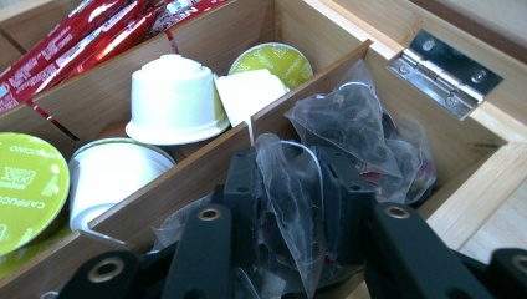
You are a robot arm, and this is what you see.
If the robot picked up the cup, it would carry it to the hinge by moving it to the right in the frame.
The side of the image the cup must move toward to reach the lid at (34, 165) is the left.
the on-screen vertical direction for getting the lid to the hinge is up
In this shot, the vertical image direction of the cup with respect to the lid is up.
